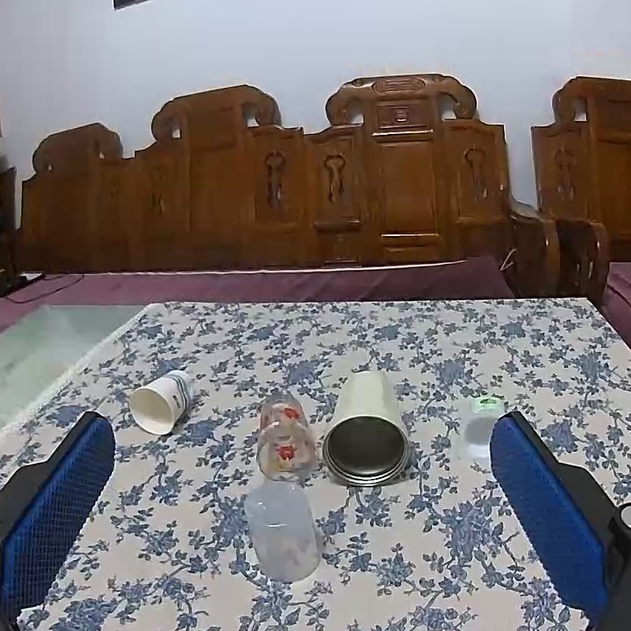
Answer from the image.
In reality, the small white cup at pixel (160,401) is 6.1 cm wide.
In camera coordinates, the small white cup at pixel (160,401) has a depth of 57.9 cm.
